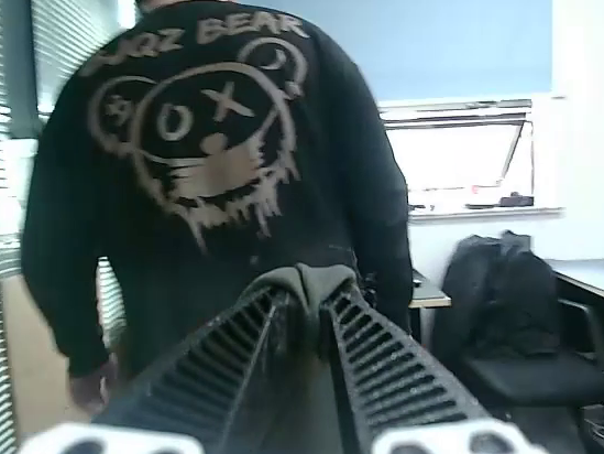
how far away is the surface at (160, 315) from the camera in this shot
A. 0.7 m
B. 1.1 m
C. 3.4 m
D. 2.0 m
A. 0.7 m
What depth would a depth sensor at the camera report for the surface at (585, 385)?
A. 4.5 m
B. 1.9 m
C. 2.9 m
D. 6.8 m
B. 1.9 m
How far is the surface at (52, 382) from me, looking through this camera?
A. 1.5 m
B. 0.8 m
A. 1.5 m
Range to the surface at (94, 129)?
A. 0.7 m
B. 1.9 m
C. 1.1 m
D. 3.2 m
A. 0.7 m
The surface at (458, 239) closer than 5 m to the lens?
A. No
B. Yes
B. Yes
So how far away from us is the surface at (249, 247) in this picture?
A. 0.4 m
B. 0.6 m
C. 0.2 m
B. 0.6 m
